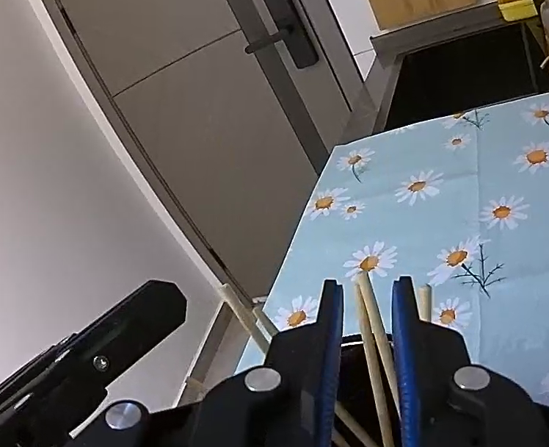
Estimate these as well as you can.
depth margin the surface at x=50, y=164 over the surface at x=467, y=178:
0.89 metres.
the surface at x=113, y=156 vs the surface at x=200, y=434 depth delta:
1.58 metres.
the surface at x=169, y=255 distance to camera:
1.82 metres.
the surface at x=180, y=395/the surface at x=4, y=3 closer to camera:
The surface at x=4, y=3.
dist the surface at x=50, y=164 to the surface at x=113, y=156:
0.29 metres.
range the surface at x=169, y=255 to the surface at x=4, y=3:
1.17 metres.
